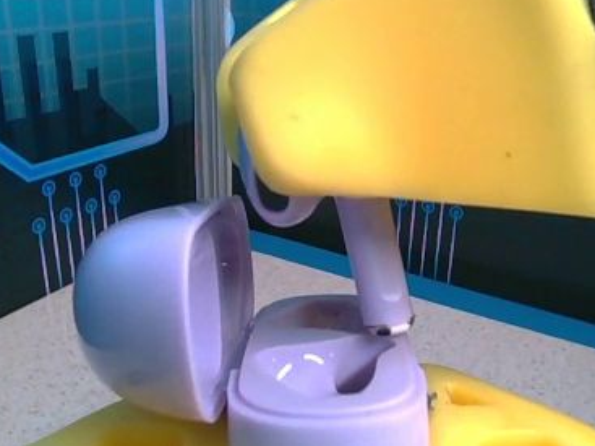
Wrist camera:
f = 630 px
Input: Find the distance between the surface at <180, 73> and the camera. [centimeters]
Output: Close to 85.3 cm.
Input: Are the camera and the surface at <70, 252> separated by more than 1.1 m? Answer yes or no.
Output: no
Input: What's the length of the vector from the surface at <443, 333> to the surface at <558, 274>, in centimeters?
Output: 16.0 cm
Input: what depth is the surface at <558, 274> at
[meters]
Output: Close to 0.721 m.
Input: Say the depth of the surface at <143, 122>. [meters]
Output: 0.818 m, roughly.
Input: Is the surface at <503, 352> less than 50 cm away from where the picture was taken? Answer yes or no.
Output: no
